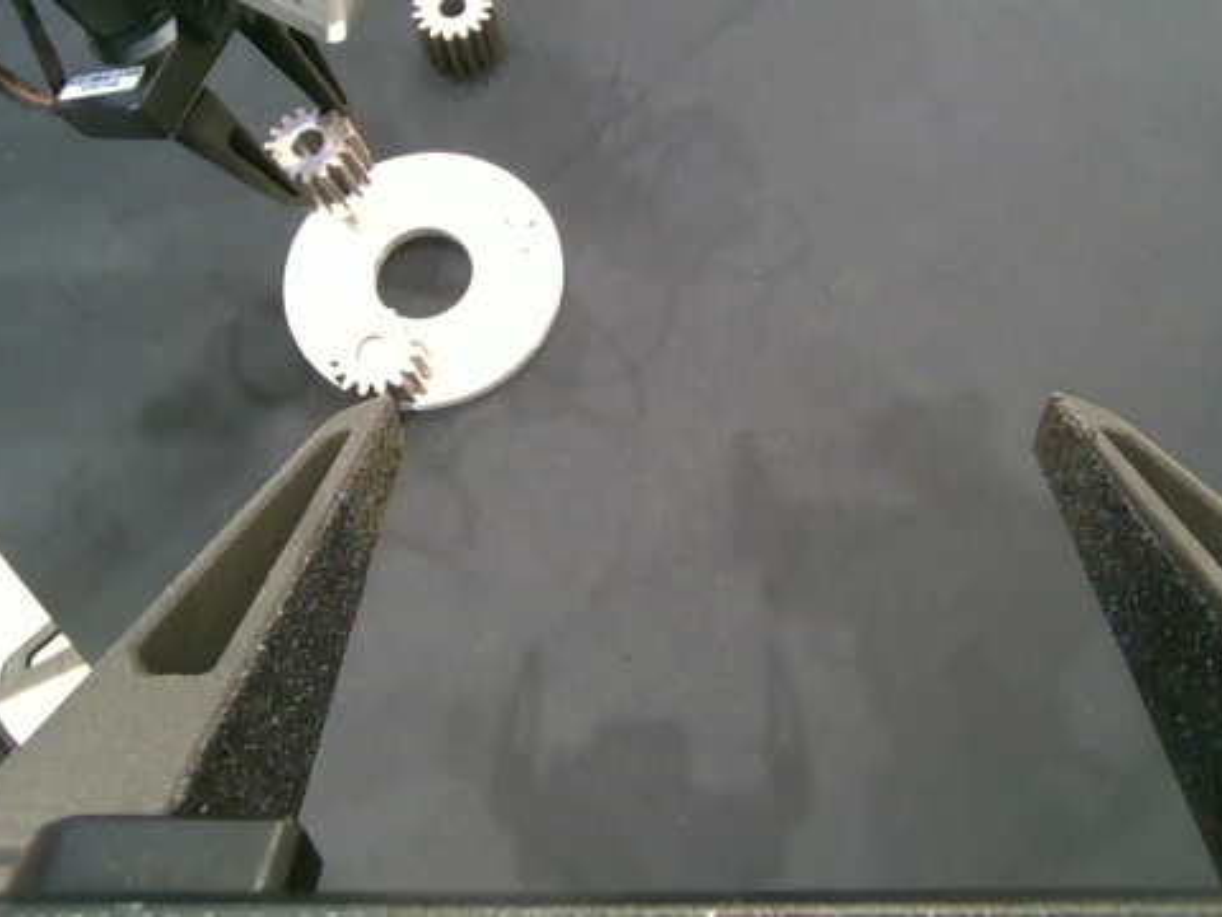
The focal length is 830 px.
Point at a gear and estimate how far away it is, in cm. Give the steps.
Position in the image: (454, 54)
Endpoints: (421, 39), (497, 39)
Size in pixels = 497 - 421 = 76 px
Physical size: about 4.0 cm
Distance = focal length * physical size / size in pixels = 830 * 4.0 / 76 = 43.7 cm
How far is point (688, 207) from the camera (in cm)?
42.2
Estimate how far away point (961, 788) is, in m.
0.344
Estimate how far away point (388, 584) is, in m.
0.372
